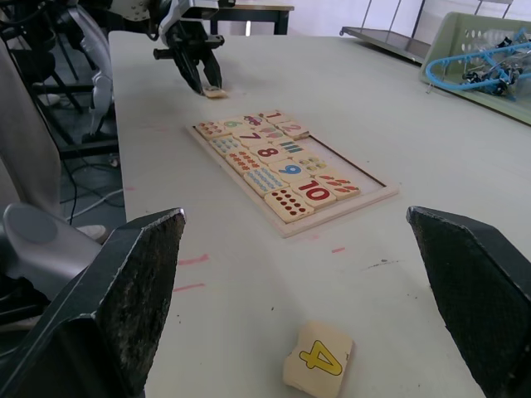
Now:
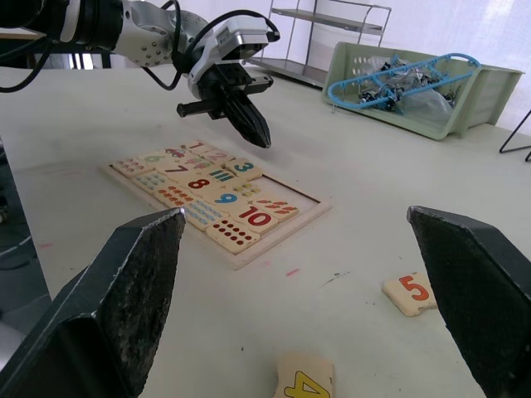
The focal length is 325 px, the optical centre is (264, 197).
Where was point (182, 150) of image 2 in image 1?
[260, 118]
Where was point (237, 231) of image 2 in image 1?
[293, 202]
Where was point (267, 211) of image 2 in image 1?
[327, 187]
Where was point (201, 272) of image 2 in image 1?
[251, 234]
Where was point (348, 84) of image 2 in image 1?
[453, 62]
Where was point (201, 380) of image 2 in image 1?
[230, 325]
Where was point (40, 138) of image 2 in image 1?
[141, 96]
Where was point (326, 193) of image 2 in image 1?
[395, 178]
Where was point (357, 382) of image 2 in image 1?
[374, 365]
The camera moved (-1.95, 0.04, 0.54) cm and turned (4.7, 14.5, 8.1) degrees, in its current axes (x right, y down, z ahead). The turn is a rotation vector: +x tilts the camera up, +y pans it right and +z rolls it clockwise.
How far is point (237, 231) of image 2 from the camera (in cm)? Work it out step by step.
Same point in image 1: (293, 202)
Lens distortion: small
With the camera's turn undone = (293, 202) rotated by (-4.7, -14.5, -8.1) degrees = (213, 231)
Parallax in x = 213 − 237 = -24 px
Pixels from centre = 213 − 264 = -51 px
Depth = (focal length × move right − pixels from centre × move ahead) / parallax = (325 × (-1.95) − (-51) × 0.54) / (-24) = (-633.75 − (-27.54)) / (-24) = -606.21 / (-24) = 25.3 cm
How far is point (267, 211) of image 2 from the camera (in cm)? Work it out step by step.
Same point in image 1: (327, 187)
Lens distortion: small
With the camera's turn undone = (327, 187) rotated by (-4.7, -14.5, -8.1) degrees = (244, 211)
Parallax in x = 244 − 267 = -23 px
Pixels from centre = 244 − 264 = -20 px
Depth = (focal length × move right − pixels from centre × move ahead) / parallax = (325 × (-1.95) − (-20) × 0.54) / (-23) = (-633.75 − (-10.8)) / (-23) = -622.95 / (-23) = 27.1 cm
